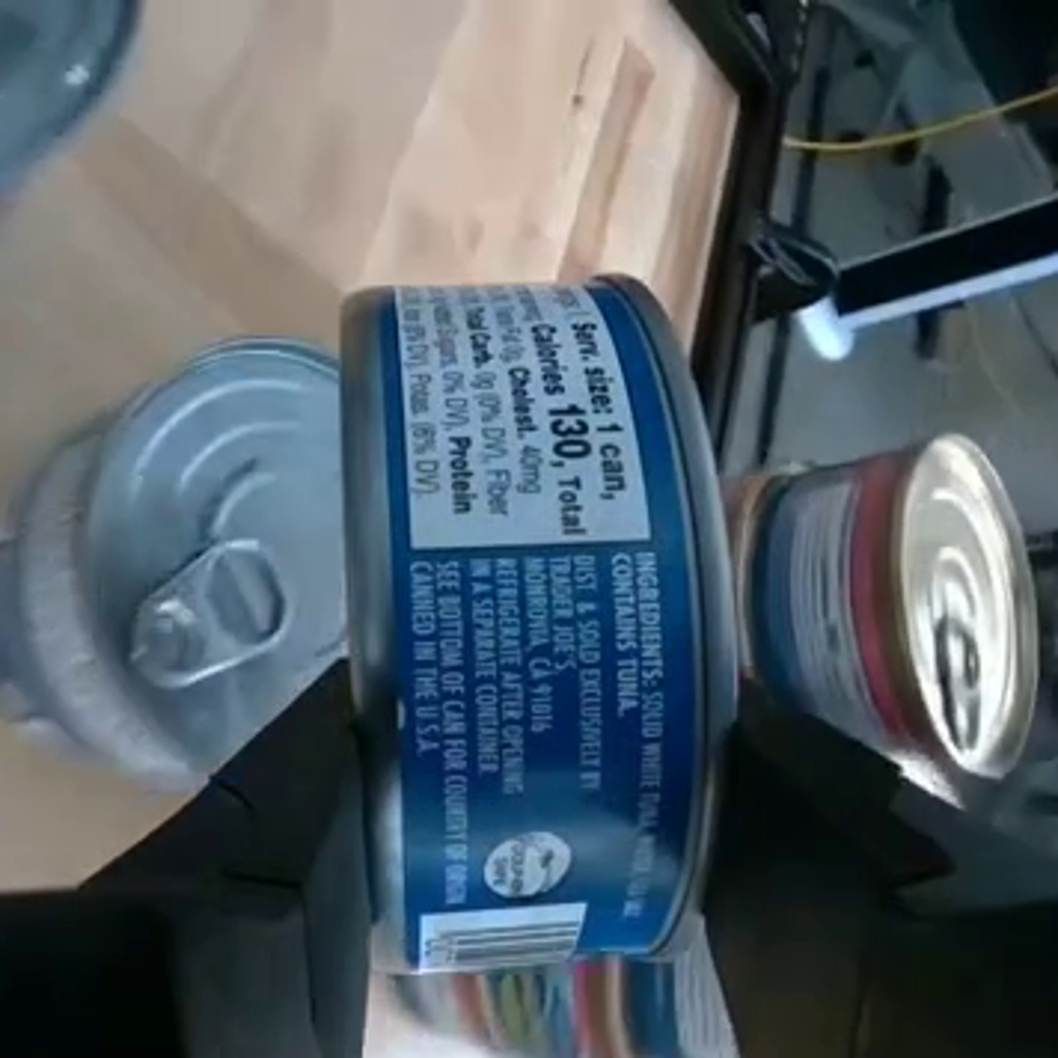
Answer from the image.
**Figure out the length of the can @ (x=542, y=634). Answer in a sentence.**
A ruler laid along the can @ (x=542, y=634) would read about 6.9cm.

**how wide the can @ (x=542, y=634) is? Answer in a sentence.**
The can @ (x=542, y=634) measures 3.4cm across.

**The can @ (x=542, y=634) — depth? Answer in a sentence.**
The can @ (x=542, y=634) lies at roughly 8.5cm from the camera.

